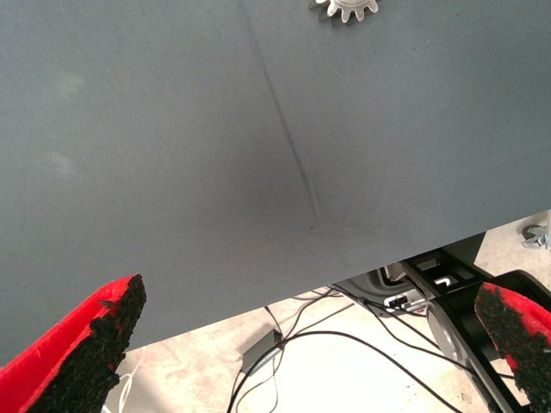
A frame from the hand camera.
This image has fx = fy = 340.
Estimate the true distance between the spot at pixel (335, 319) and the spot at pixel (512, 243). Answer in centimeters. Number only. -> 86.0
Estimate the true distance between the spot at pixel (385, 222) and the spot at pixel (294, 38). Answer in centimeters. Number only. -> 17.4
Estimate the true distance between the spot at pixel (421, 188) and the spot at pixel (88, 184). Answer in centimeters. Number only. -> 28.2
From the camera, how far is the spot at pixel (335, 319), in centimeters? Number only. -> 160.5
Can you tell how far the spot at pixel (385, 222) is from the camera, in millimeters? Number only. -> 310
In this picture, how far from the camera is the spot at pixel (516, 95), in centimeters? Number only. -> 27.3
